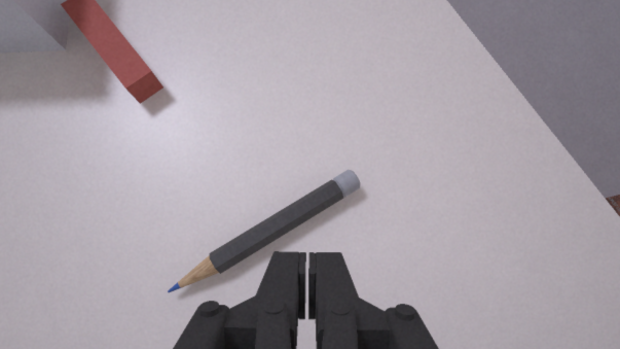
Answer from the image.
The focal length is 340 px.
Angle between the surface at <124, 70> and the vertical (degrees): 90 deg
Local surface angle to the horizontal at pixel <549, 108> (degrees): 90 deg
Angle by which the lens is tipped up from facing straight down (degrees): 17 deg
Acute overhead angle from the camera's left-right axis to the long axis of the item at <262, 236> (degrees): 32 deg
